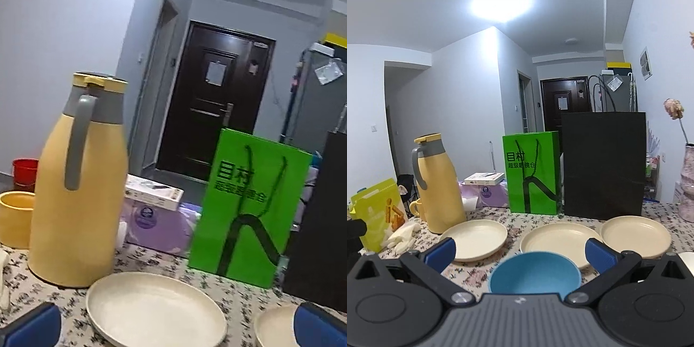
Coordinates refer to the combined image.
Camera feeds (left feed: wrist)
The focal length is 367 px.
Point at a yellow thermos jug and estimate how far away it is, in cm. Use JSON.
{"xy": [78, 189], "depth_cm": 50.8}
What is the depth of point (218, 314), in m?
0.549
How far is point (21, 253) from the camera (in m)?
0.617
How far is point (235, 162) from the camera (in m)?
0.681
